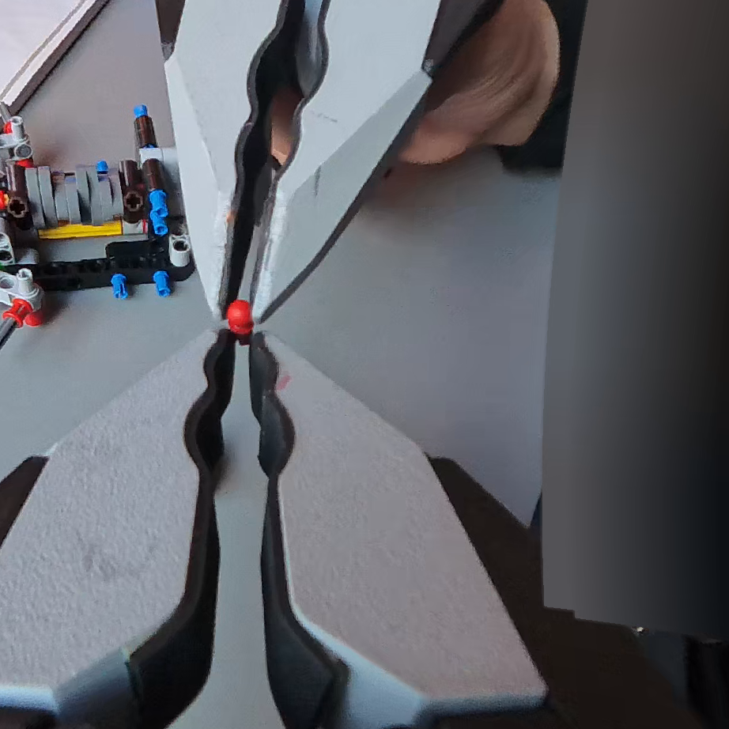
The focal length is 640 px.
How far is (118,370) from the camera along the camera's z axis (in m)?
0.22

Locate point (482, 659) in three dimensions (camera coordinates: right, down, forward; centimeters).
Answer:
(1.2, 3.2, 7.0)

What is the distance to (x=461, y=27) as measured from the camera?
0.15 m

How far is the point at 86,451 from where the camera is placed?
89 mm

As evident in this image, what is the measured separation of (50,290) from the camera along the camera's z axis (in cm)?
22.6

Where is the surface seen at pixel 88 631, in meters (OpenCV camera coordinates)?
(-0.031, 0.030, 0.064)

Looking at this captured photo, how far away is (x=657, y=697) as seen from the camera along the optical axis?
0.227 ft

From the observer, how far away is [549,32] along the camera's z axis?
0.853ft

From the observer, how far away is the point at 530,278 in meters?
0.29

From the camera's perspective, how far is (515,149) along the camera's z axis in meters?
0.31

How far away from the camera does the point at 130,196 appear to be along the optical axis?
0.745ft
